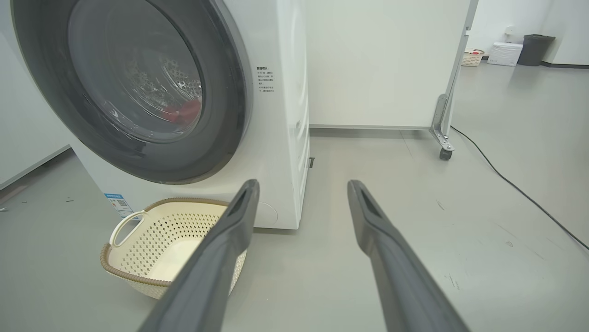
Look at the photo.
[request] camera to the spot at (x=477, y=272) distance pls
Roughly is fine.
[reply] 565mm
[request] dist the spot at (x=477, y=272) to the spot at (x=297, y=151)? Roughly is fine.
[reply] 566mm
[request] What's the distance from my viewpoint to the spot at (x=297, y=151)? Roughly is fine.
[reply] 605mm
[request] Camera-to-spot at (x=101, y=269) range? Roughly is fine.
[reply] 613mm
[request] Compute the depth of the spot at (x=531, y=135) in camera coordinates. Roughly is fine.
[reply] 1135mm
[request] Along the viewing direction, how far away is the spot at (x=484, y=266)? Roughly is fine.
[reply] 577mm
